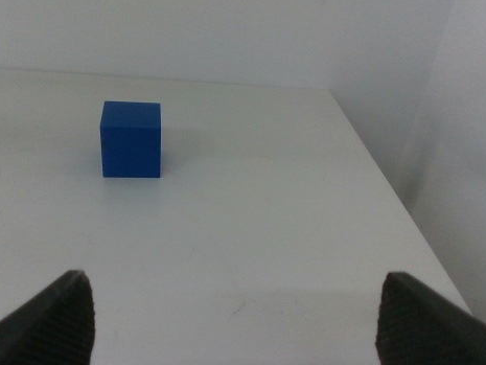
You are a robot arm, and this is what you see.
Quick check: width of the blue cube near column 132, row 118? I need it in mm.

50 mm.

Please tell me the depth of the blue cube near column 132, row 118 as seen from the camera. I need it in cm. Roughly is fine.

42 cm.

